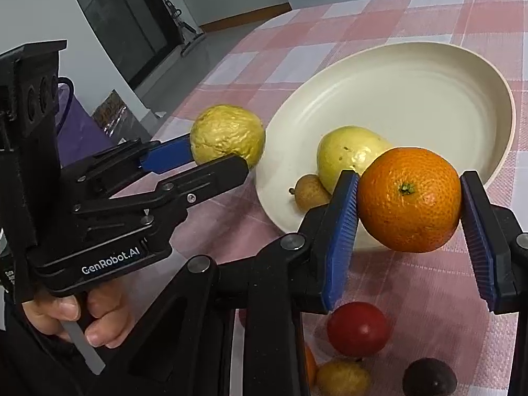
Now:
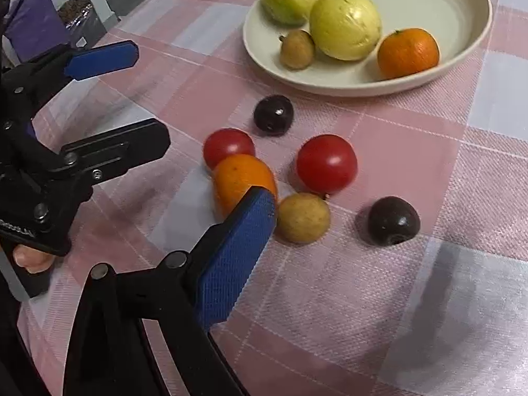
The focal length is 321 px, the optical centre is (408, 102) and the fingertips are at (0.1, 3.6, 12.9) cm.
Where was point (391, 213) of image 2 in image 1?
[424, 376]
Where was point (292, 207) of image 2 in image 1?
[329, 379]
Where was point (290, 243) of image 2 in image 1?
out of view
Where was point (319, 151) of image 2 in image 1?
[347, 322]
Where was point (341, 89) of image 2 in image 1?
[362, 249]
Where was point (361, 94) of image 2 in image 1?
[383, 250]
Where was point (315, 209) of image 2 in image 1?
[351, 378]
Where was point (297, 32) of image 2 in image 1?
[307, 179]
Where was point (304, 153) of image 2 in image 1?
[333, 324]
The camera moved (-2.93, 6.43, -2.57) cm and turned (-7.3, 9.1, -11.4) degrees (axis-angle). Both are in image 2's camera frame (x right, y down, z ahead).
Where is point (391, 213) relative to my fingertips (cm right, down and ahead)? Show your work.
In image 1: (424, 376)
Lens distortion: too large to triangulate
Depth ~ 15.1 cm
Right of the camera ~ -0.8 cm
Down from the camera ~ 5.4 cm
Offset = (right, down, depth) - fingertips = (-0.8, 5.4, 15.1) - (0.1, 3.6, 12.9) = (-0.9, 1.8, 2.2) cm
Would closing now pinch that exact spot? no
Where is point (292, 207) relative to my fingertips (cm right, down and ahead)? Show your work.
In image 1: (329, 379)
Lens distortion: too large to triangulate
Depth ~ 14.8 cm
Right of the camera ~ -5.8 cm
Down from the camera ~ 5.3 cm
Offset = (right, down, depth) - fingertips = (-5.8, 5.3, 14.8) - (0.1, 3.6, 12.9) = (-5.9, 1.7, 1.9) cm
Would closing now pinch that exact spot? no
